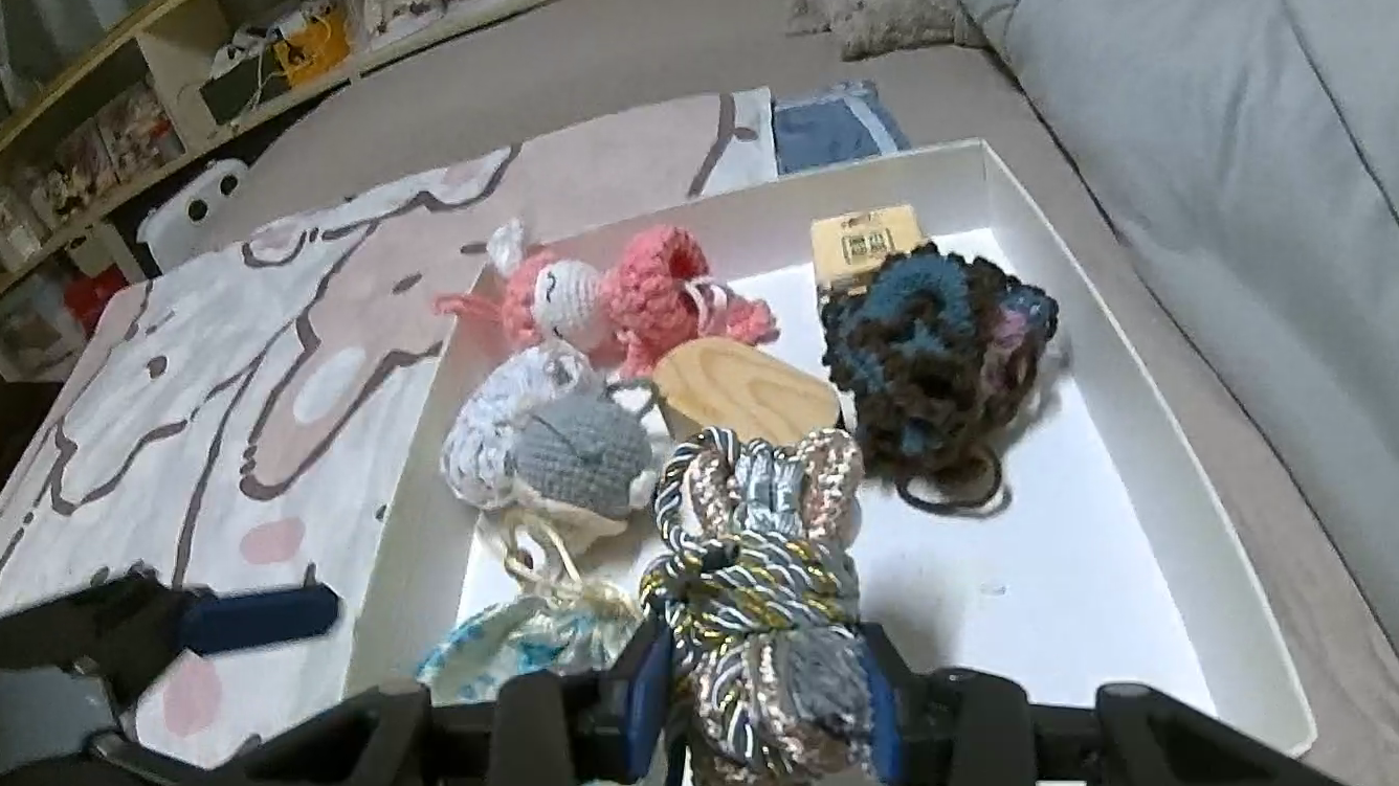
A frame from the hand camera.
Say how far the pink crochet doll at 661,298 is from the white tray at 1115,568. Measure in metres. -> Approx. 0.207 metres.
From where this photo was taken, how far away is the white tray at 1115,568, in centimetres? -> Approx. 23.3 centimetres.
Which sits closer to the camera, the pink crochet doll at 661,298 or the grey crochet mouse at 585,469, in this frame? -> The grey crochet mouse.
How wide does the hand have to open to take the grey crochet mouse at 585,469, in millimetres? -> Approx. 51 millimetres.
